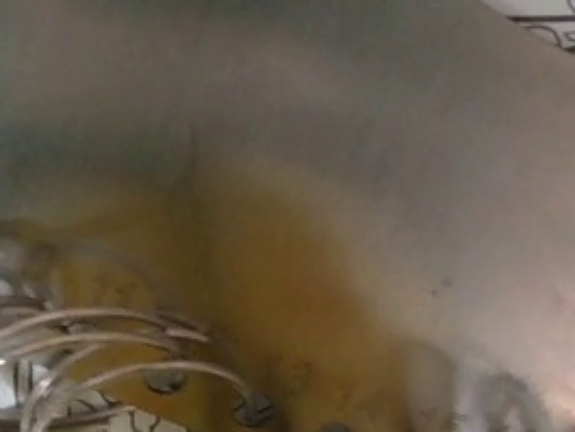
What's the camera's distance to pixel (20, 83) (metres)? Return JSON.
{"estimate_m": 0.075}
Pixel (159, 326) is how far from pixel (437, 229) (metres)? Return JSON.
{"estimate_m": 0.029}
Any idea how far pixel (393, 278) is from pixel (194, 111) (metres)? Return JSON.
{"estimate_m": 0.027}
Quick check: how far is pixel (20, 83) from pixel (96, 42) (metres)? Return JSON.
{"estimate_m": 0.008}
